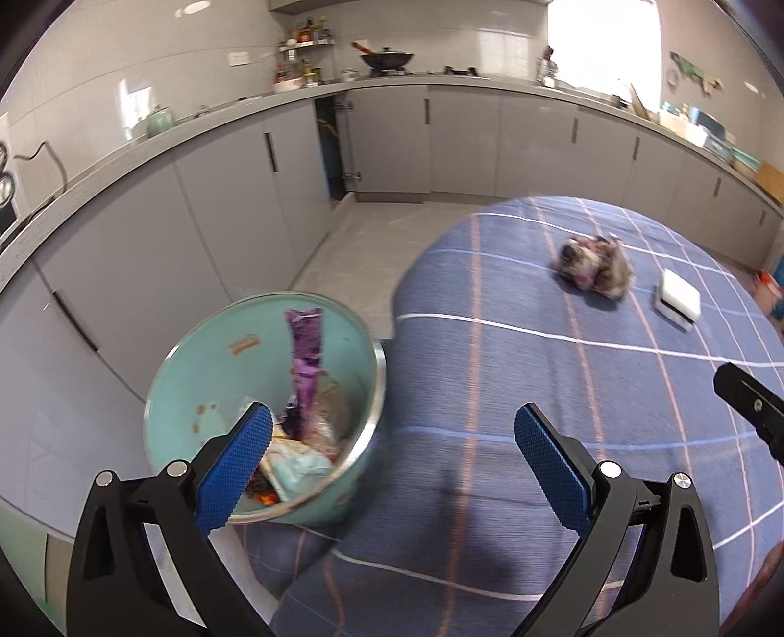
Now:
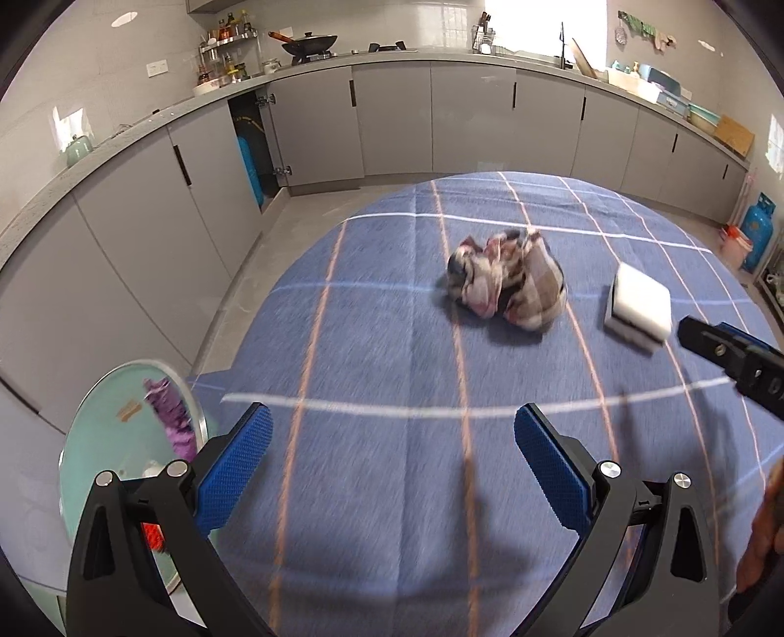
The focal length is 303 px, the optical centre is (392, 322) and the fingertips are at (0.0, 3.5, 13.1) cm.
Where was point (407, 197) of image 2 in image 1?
[516, 206]
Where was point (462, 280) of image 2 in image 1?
[571, 261]
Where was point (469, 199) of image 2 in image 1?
[560, 215]
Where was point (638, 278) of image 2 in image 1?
[677, 279]
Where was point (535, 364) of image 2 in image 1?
[614, 321]
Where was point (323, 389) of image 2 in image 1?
[490, 314]
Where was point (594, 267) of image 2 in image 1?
[647, 273]
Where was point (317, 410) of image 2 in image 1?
[490, 325]
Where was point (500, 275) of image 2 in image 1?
[596, 260]
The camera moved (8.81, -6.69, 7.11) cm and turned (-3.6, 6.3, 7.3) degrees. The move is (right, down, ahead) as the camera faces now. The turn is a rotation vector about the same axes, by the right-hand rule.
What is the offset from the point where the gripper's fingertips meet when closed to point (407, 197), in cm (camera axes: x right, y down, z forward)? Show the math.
Same point in image 1: (516, 206)
Lens distortion: too large to triangulate
Estimated depth: about 29.7 cm
Right of the camera: about 1.6 cm
Down from the camera: about -13.0 cm
Offset = (right, down, depth) - fingertips = (1.6, -13.0, 29.7) - (0.0, 3.5, 13.1) = (1.6, -16.5, 16.6) cm
Would closing now pinch that exact spot? no
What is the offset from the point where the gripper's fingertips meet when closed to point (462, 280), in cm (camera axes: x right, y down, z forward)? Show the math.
Same point in image 1: (571, 261)
Lens distortion: too large to triangulate
Estimated depth: about 18.7 cm
Right of the camera = (x - centre x) * depth / focal length = (462 - 392) * 18.7 / 303 = 4.3 cm
Down from the camera = (y - centre y) * depth / focal length = (280 - 322) * 18.7 / 303 = -2.6 cm
Offset = (right, down, depth) - fingertips = (4.3, -2.6, 18.7) - (0.0, 3.5, 13.1) = (4.3, -6.1, 5.6) cm
Would closing now pinch that exact spot? no
